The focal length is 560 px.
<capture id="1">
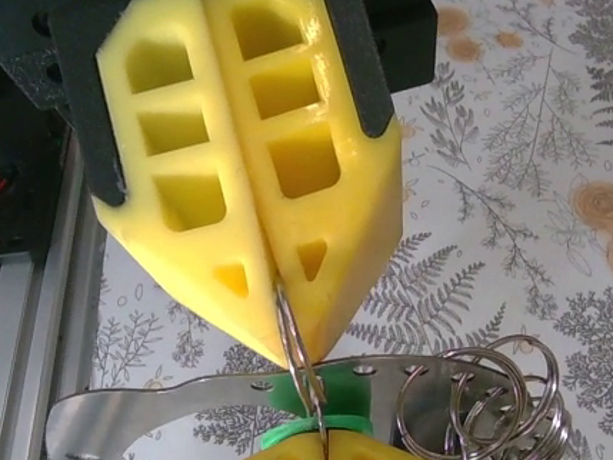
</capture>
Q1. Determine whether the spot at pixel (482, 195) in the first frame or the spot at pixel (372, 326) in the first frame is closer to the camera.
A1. spot at pixel (372, 326) in the first frame

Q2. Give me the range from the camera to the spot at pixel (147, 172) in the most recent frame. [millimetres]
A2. 90

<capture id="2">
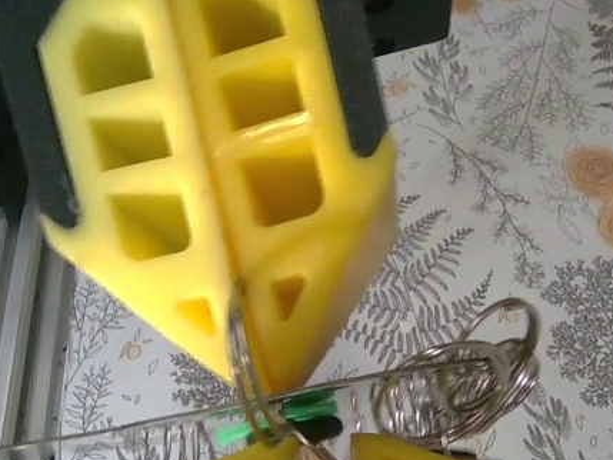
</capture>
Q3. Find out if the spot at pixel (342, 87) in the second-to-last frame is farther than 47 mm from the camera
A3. yep

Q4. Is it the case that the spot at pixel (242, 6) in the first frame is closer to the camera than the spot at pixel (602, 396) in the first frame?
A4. yep

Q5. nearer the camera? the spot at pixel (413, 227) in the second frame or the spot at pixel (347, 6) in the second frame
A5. spot at pixel (347, 6) in the second frame

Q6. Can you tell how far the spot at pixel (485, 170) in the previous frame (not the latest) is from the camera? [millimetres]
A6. 375

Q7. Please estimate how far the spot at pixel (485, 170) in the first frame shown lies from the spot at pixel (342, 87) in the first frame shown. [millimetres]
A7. 307

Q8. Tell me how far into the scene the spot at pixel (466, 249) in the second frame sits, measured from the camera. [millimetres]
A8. 318

